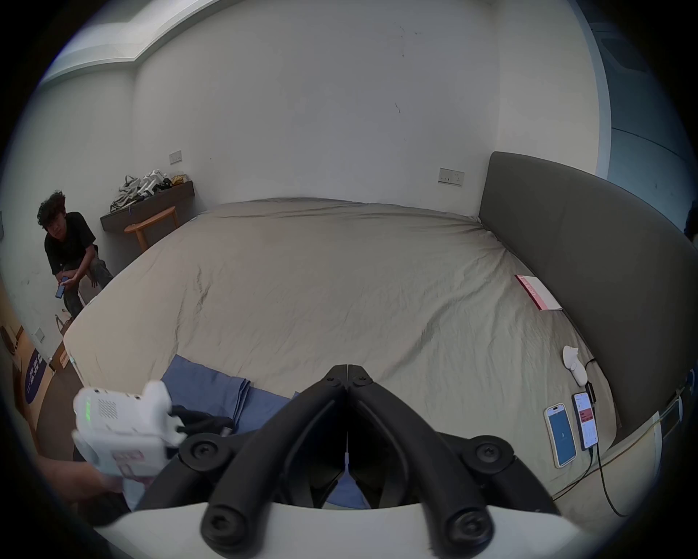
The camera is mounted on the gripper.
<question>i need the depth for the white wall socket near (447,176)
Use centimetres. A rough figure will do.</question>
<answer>114</answer>
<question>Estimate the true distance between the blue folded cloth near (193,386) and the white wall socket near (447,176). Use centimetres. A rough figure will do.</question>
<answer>156</answer>
